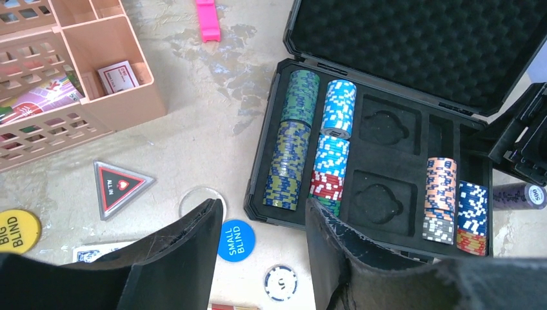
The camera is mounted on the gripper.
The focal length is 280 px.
Q: Suppose you drive the end effector forward by 4 in. Would you still come up short of the yellow chip?
A: No
Q: Robot, how far forward along the gripper's axis is the case at 433,57 from your fingertips? (in inches) Just the number.
A: 11.1
Q: Quick one: lateral offset from the jaws to the yellow chip? (in inches) Just the number. Positive means left.
A: 10.7
Q: Determine the left-right offset of the case at 433,57 from the fingertips. (in inches) Just the number. Count left as positive.
A: -9.0
